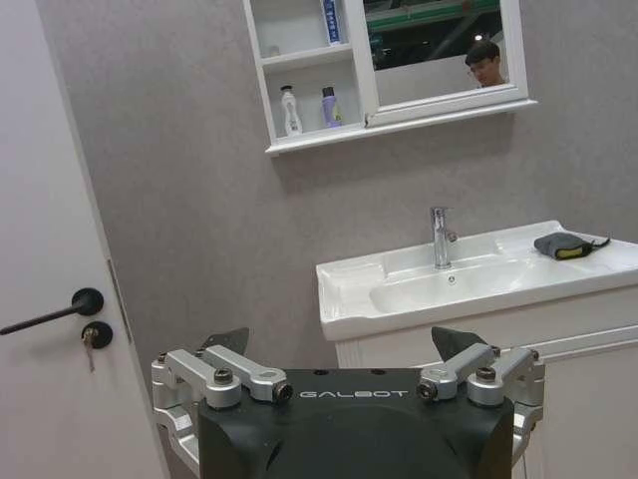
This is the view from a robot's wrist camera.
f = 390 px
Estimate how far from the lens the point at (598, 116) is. 0.356 m.
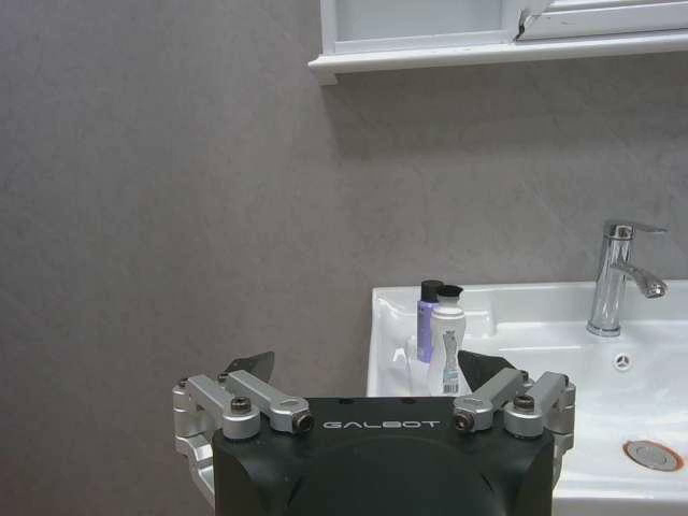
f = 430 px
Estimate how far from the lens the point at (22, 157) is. 0.777 m.
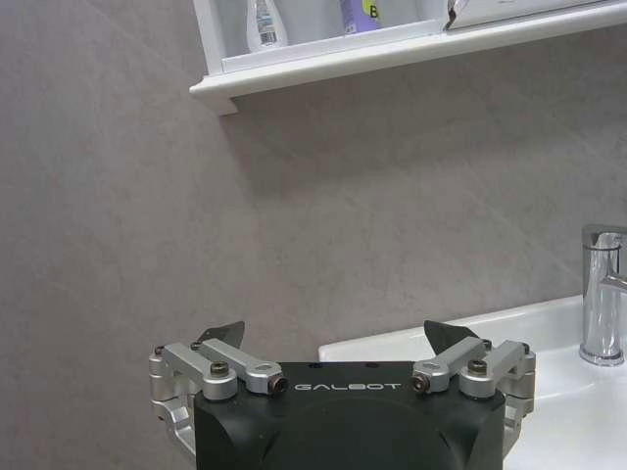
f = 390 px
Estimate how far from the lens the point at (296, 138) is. 0.544 m.
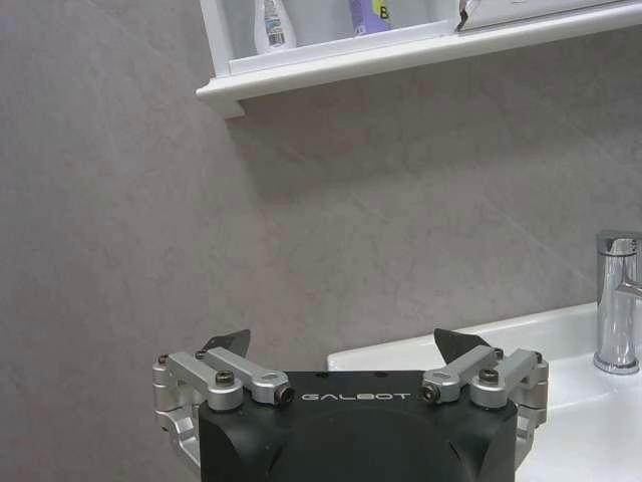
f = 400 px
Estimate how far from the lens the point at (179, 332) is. 0.584 m.
